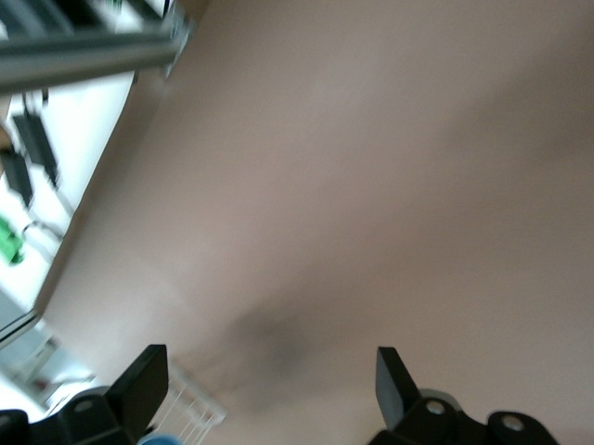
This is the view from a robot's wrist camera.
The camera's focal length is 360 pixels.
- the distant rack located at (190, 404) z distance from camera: 1019mm.
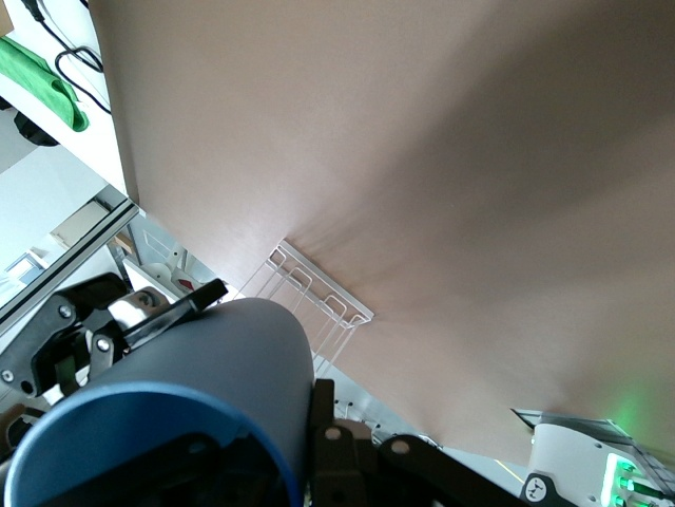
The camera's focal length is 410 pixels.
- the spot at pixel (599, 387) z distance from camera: 550mm.
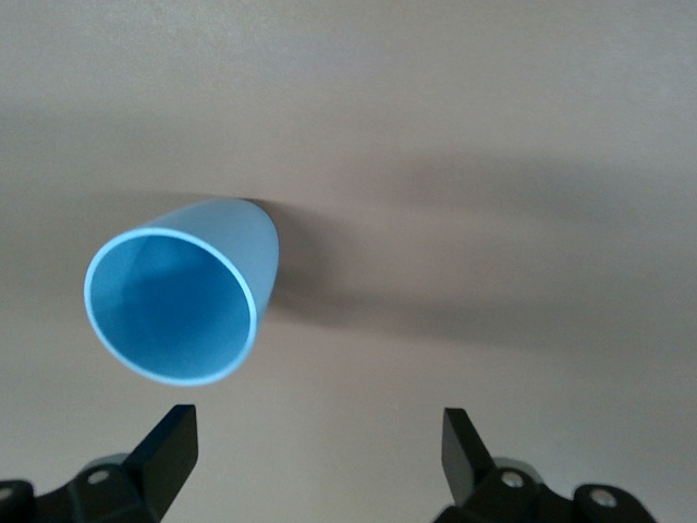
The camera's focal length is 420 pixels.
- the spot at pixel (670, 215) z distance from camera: 266mm.
